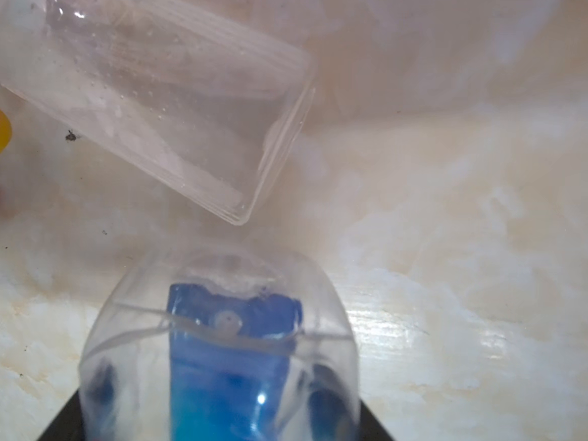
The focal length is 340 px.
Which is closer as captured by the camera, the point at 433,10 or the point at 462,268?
the point at 433,10

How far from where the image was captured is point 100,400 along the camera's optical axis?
0.247 feet

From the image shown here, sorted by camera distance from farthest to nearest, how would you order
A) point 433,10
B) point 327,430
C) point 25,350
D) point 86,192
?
point 25,350, point 86,192, point 433,10, point 327,430

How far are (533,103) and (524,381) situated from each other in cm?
11.4

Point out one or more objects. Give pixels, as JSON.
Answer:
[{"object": "green-and-red-labelled bottle", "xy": [118, 68]}]

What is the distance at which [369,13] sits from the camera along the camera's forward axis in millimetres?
143

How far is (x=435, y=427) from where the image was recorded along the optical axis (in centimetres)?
20.2

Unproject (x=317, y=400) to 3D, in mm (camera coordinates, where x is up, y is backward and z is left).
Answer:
(-32, -73, -3)

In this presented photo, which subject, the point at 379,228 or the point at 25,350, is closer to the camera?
the point at 379,228

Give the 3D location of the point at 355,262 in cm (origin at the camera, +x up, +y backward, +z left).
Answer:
(-1.8, -17.9, -2.7)

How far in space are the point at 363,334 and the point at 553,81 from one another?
12.6cm

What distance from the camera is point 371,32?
0.146 metres

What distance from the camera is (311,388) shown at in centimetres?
7.5

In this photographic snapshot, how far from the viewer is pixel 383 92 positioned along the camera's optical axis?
0.153 m

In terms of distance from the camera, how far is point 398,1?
14.1cm

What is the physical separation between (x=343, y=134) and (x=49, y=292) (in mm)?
225

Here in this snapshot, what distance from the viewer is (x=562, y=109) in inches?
5.88
